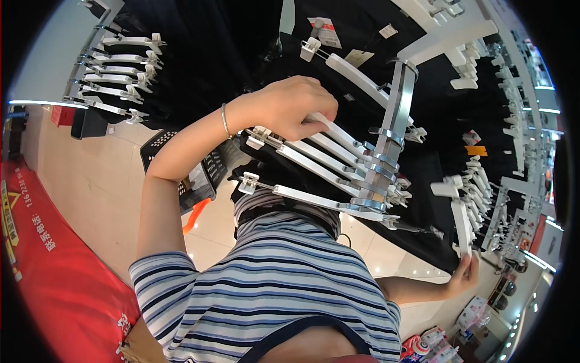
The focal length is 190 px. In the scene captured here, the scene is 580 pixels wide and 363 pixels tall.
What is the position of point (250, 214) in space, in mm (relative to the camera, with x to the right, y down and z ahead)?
(-85, 79, 443)

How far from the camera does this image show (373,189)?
0.181 metres

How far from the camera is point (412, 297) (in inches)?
11.39

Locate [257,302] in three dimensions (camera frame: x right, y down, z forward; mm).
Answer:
(-30, 126, 163)

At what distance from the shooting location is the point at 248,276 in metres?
0.190

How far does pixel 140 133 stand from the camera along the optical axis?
4.280ft

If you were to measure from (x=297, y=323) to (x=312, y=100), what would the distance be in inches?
9.53

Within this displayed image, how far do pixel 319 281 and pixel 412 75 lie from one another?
0.288 meters

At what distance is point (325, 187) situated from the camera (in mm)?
345

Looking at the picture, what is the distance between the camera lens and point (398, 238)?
1.546 ft

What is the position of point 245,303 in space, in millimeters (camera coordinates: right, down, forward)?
(-42, 126, 160)

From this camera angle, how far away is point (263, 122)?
221 mm

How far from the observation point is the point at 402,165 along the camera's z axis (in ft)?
1.123

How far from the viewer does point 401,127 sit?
174 millimetres
